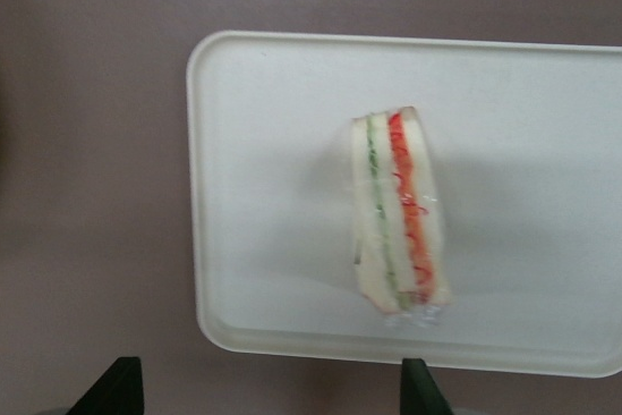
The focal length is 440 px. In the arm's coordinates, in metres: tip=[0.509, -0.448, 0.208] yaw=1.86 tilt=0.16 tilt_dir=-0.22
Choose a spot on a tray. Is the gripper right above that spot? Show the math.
Tray: at (547, 134)
Spot straight below the gripper: (310, 211)
Offset right in the picture ≈ 0.177 m
Offset up in the picture ≈ 0.063 m
Picture right, in the arm's axes = (cos(yaw), sin(yaw)) = (cos(1.86), sin(1.86)) = (-0.285, 0.958)
Picture up, in the arm's axes = (-sin(yaw), cos(yaw)) = (-0.958, -0.285)
Move = offset right × picture right + offset up × picture up = 0.177 × (-0.285, 0.958) + 0.063 × (-0.958, -0.285) = (-0.111, 0.152) m
Goal = tip + move = (0.509, -0.448) + (-0.111, 0.152) = (0.398, -0.296) m
Distance to move = √((-0.111)² + 0.152²) = 0.188 m
Lined up (within 0.02 m)? 0.188 ≥ 0.02, so no
